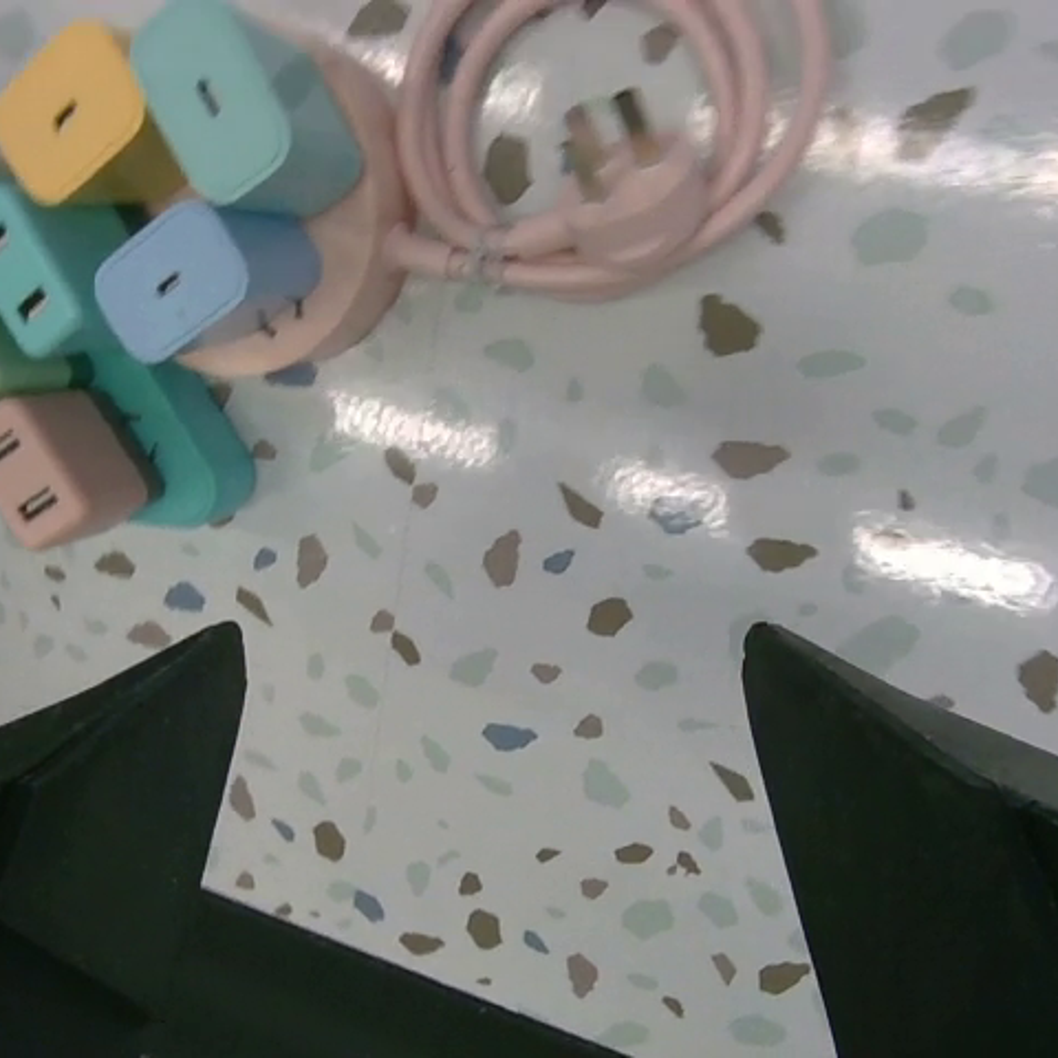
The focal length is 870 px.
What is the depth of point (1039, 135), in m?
0.209
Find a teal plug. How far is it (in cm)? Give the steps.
Location: (34, 254)
Opposite edges: (23, 351), (45, 207)
Size in pixels = sqrt((45 - 23)**2 + (351 - 207)**2) = 146 px
True size ~ 3.7 cm
Distance = focal length * true size / size in pixels = 870 * 3.7 / 146 = 22.0 cm
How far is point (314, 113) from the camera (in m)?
0.205
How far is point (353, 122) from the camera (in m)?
0.227
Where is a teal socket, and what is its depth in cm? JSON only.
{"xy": [250, 120], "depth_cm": 18.8}
